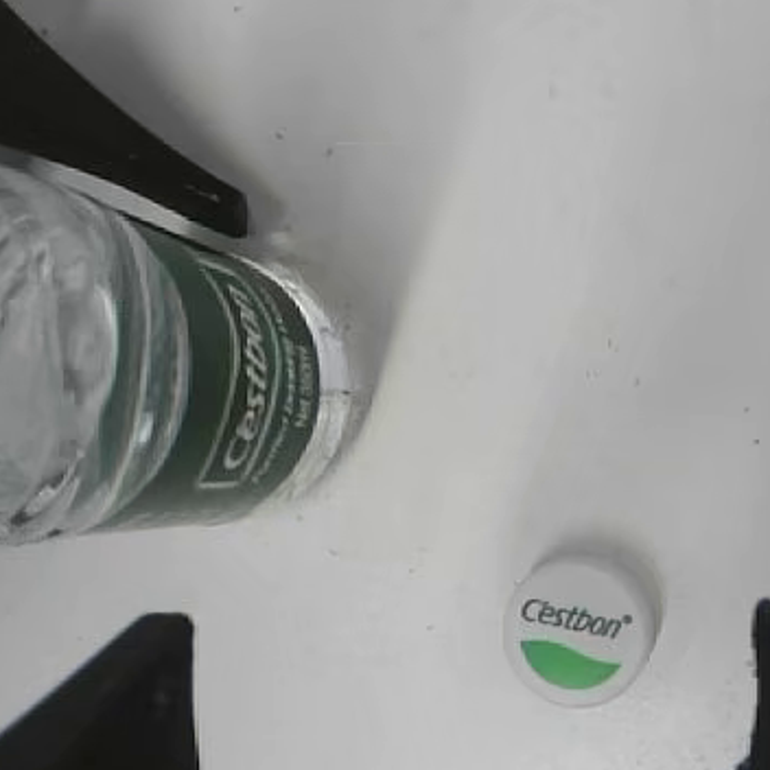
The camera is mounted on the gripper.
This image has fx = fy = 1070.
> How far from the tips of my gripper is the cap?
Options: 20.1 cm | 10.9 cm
10.9 cm
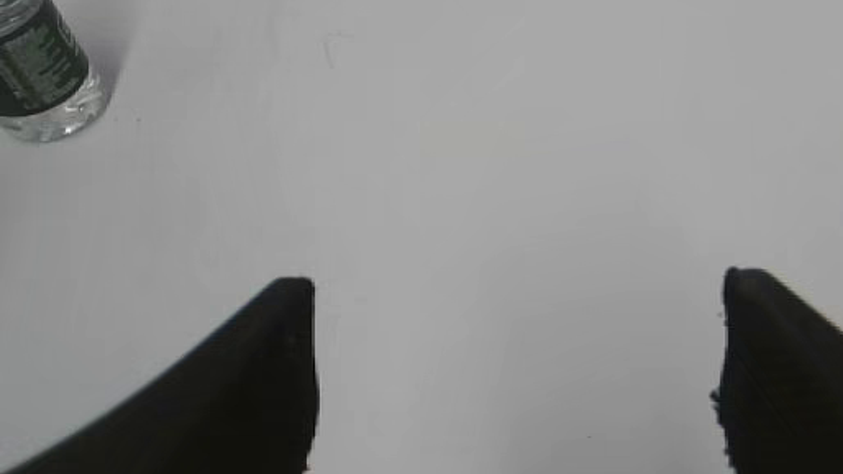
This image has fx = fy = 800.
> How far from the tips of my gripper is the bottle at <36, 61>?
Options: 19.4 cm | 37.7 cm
37.7 cm
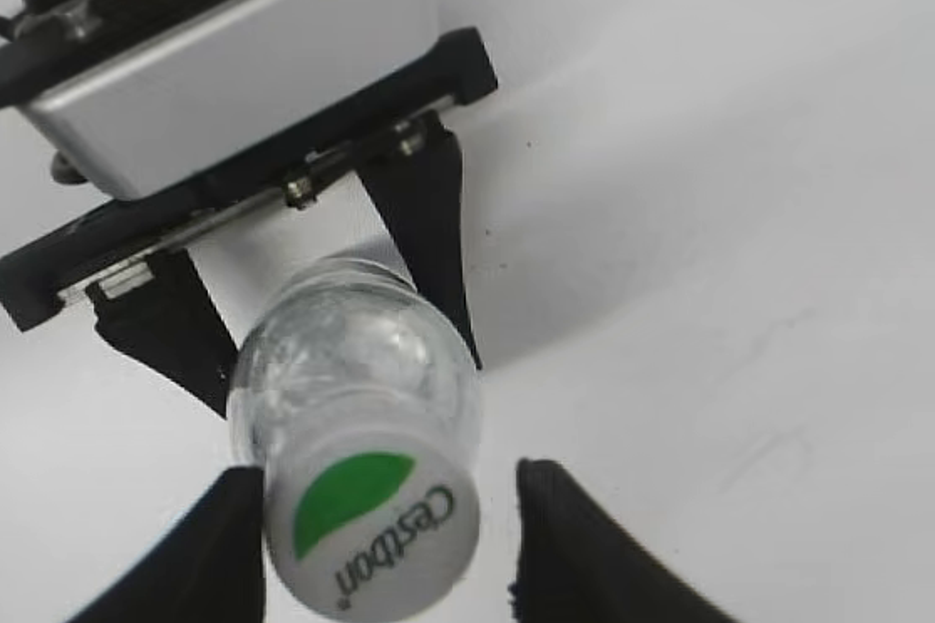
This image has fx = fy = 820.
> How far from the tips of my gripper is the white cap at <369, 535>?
0.7 cm
